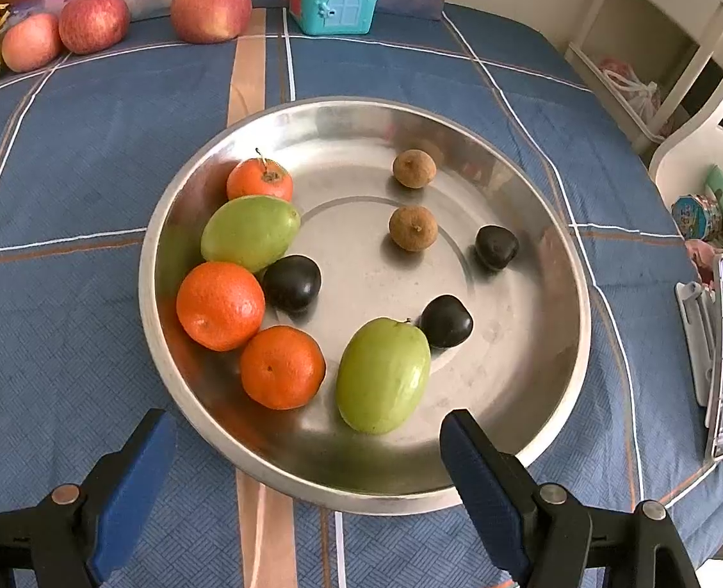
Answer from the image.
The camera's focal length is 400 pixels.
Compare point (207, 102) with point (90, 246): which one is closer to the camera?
Point (90, 246).

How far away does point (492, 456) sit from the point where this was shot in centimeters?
8.5 cm.

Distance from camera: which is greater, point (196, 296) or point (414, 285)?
Point (414, 285).

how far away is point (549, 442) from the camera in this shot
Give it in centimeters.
15.2 cm.

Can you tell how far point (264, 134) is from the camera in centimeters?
20.8 cm.

